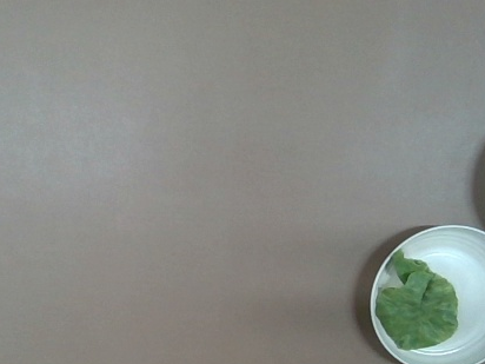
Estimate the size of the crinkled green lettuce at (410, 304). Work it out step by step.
True span ~ 11.1 cm
Opposite edges: (381, 291), (457, 325)
Apparent span = sqrt((457 - 381)**2 + (325 - 291)**2) = 83 px
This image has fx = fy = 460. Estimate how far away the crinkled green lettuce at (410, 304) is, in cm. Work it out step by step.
Distance from the camera = focal length * true span / apparent span = 460 * 11.1 / 83 = 61.5 cm
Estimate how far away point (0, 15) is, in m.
0.581
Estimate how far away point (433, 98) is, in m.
0.578
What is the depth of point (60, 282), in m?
0.628
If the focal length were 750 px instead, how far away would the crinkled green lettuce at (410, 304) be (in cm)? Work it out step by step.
Distance from the camera = focal length * true span / apparent span = 750 * 11.1 / 83 = 100.3 cm
